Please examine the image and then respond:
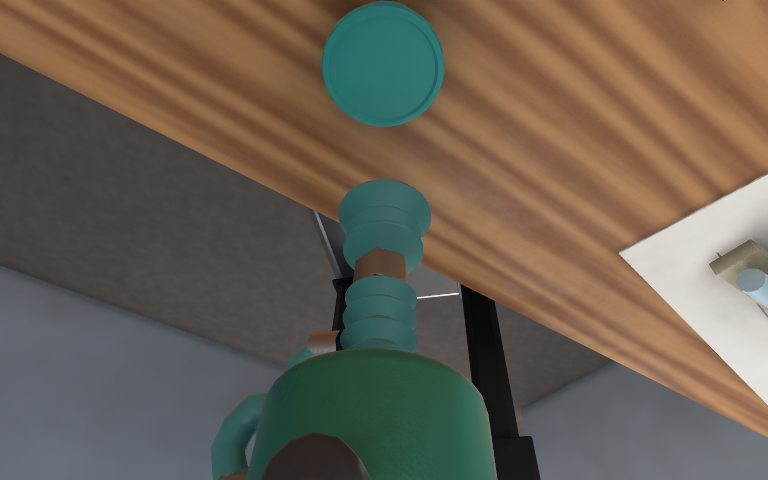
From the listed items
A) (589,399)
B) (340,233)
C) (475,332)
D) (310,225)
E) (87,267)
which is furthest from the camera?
(589,399)

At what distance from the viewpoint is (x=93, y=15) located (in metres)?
0.38

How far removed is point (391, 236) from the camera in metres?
0.11

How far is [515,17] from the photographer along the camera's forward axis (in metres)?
0.37

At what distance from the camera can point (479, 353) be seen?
1.07 meters

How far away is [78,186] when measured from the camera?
1445 millimetres

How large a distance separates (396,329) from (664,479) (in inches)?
78.66

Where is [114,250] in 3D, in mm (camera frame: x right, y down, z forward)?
(-951, 37, 1635)

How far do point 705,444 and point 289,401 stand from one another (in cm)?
197.1

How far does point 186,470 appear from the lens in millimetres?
1642

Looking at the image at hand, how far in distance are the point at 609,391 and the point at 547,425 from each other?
0.35 m

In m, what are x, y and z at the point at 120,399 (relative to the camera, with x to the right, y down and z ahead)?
(-0.945, 0.572, 1.662)

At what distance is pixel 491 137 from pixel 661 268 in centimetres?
28.6

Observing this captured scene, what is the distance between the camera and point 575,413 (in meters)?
2.04

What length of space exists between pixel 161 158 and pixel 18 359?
88.8cm

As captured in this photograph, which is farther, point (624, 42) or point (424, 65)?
point (624, 42)

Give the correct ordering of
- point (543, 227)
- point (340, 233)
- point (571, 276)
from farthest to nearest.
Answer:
point (340, 233), point (571, 276), point (543, 227)

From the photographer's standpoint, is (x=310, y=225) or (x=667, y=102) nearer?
(x=667, y=102)

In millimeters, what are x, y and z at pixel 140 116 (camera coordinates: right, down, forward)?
(-234, -119, 445)

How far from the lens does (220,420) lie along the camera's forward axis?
5.947ft

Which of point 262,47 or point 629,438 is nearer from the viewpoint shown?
point 262,47

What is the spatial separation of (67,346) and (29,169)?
65.7 centimetres

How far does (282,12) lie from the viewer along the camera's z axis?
1.234ft
